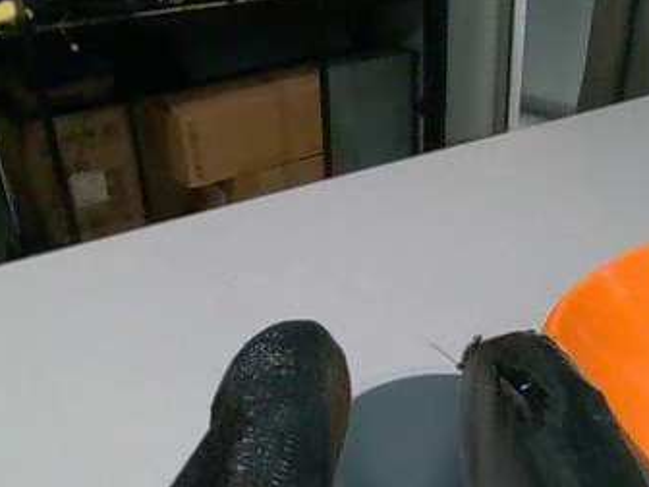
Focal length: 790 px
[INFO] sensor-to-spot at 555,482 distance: 6.7 centimeters
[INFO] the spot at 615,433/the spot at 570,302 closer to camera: The spot at 615,433
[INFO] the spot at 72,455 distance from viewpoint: 37.0 centimeters
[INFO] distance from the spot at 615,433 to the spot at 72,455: 34.4 centimeters
